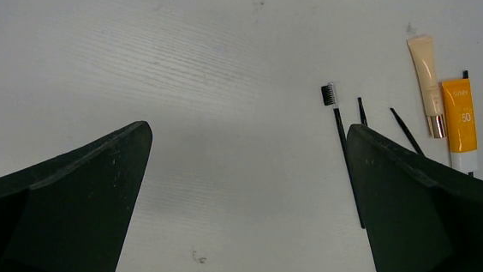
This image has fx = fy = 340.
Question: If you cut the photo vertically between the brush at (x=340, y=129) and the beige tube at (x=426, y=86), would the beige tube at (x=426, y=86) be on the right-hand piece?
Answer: yes

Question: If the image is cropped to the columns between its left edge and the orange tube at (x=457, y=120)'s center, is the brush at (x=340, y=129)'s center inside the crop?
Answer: yes

